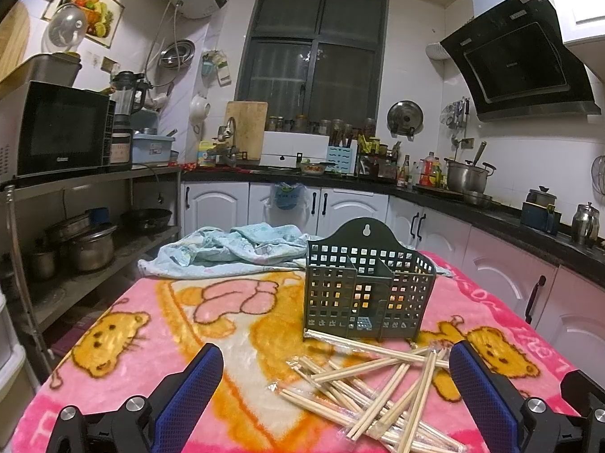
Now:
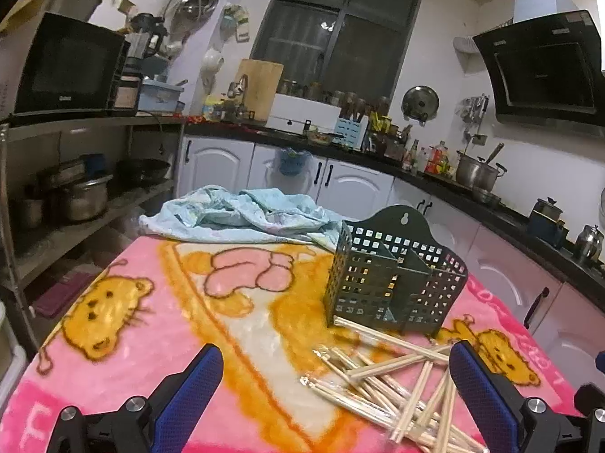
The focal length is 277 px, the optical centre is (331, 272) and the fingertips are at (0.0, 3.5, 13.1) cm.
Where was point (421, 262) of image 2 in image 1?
[389, 268]
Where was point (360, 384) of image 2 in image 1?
[327, 388]
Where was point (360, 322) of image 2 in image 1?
[334, 333]
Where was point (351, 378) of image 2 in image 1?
[315, 382]
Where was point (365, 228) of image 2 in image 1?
[329, 244]
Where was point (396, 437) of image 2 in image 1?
[353, 435]
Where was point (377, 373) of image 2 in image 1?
[343, 377]
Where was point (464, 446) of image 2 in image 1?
[437, 445]
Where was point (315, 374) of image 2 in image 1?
[285, 382]
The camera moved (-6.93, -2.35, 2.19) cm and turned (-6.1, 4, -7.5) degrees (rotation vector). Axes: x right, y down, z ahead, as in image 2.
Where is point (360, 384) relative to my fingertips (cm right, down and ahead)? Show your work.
In image 1: (327, 388)
Lens distortion: small
With the camera's turn undone = (327, 388) rotated by (6.1, -4, 7.5) degrees = (295, 353)
Parallax in x = 295 − 360 = -65 px
Pixels from centre = 295 − 331 = -36 px
Depth = (focal length × move right − pixels from centre × move ahead) / parallax = (277 × (-6.93) − (-36) × 2.19) / (-65) = (-1919.61 − (-78.84)) / (-65) = -1840.77 / (-65) = 28.3 cm
Right of the camera ≈ 3.2 cm
Down from the camera ≈ 12.1 cm
Offset = (right, down, depth) − fingertips = (3.2, 12.1, 28.3) − (0.0, 3.5, 13.1) = (3.2, 8.6, 15.2) cm
Between the fingers? no
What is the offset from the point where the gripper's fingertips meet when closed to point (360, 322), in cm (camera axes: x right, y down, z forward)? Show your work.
In image 1: (334, 333)
Lens distortion: small
With the camera's turn undone = (334, 333) rotated by (6.1, -4, 7.5) degrees = (309, 301)
Parallax in x = 309 − 360 = -51 px
Pixels from centre = 309 − 331 = -22 px
Depth = (focal length × move right − pixels from centre × move ahead) / parallax = (277 × (-6.93) − (-22) × 2.19) / (-51) = (-1919.61 − (-48.18)) / (-51) = -1871.43 / (-51) = 36.7 cm
Right of the camera = (x − centre x) × depth / focal length = (360 − 331) × 36.7 / 277 = 3.8 cm
Down from the camera = (y − centre y) × depth / focal length = (322 − 272) × 36.7 / 277 = 6.6 cm
Offset = (right, down, depth) − fingertips = (3.8, 6.6, 36.7) − (0.0, 3.5, 13.1) = (3.8, 3.1, 23.6) cm
Between the fingers? no
